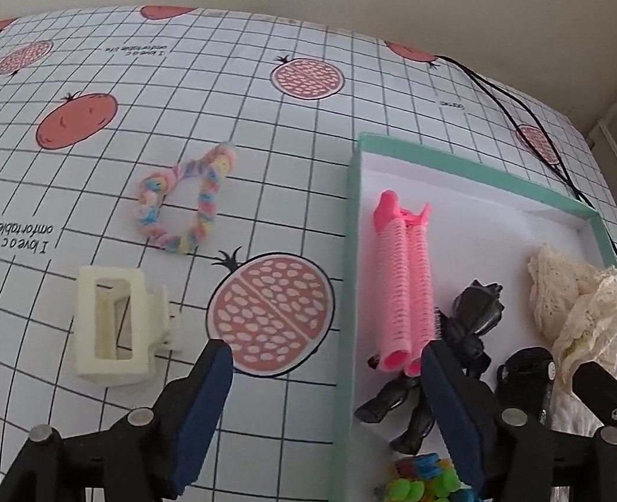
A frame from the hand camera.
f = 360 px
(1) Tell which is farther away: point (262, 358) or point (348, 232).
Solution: Point (348, 232).
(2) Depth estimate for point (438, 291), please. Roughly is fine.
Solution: 20 cm.
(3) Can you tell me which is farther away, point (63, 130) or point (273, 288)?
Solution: Point (63, 130).
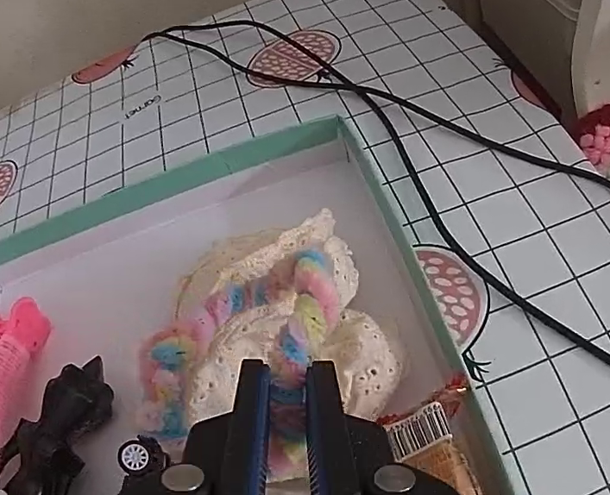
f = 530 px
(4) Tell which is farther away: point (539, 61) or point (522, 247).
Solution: Point (539, 61).
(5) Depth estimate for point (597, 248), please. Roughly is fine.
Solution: 22 cm.
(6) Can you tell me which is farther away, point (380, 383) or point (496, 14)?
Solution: Point (496, 14).
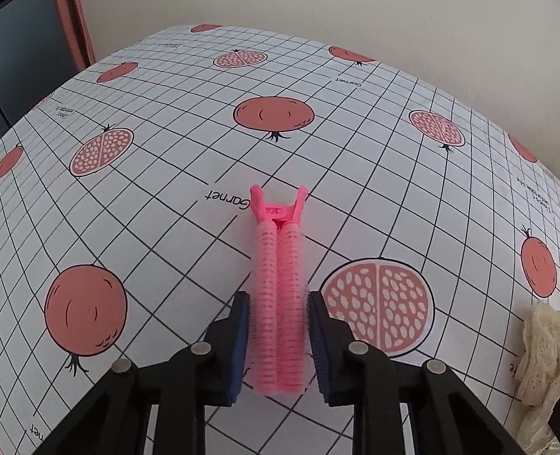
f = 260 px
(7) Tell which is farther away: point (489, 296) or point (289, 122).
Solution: Point (289, 122).
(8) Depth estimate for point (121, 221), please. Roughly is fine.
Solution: 15 cm.
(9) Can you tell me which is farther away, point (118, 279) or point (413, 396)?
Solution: Point (118, 279).
